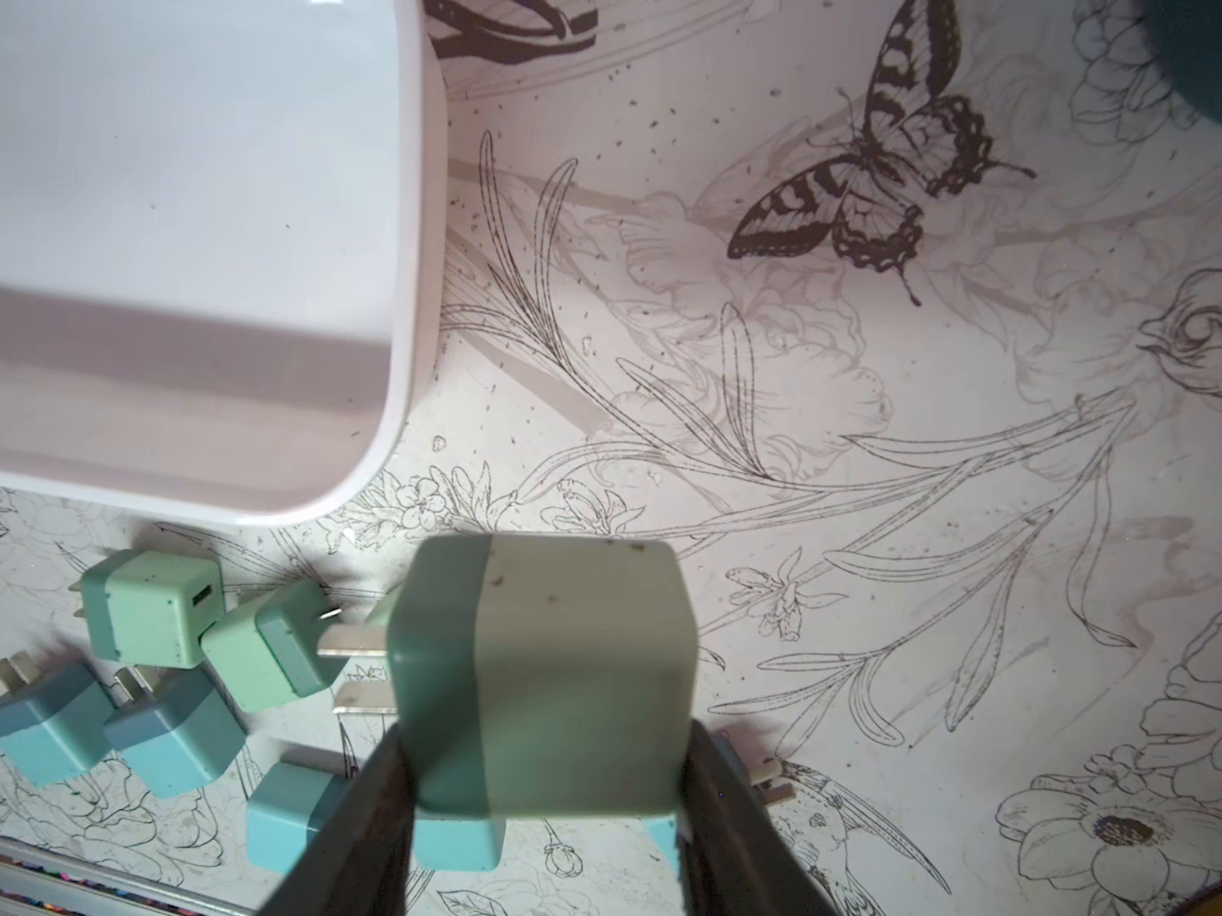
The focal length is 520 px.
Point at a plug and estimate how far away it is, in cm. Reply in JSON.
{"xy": [43, 724], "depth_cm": 24.3}
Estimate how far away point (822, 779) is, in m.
0.235
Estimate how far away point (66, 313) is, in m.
0.212
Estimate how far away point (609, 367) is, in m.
0.196
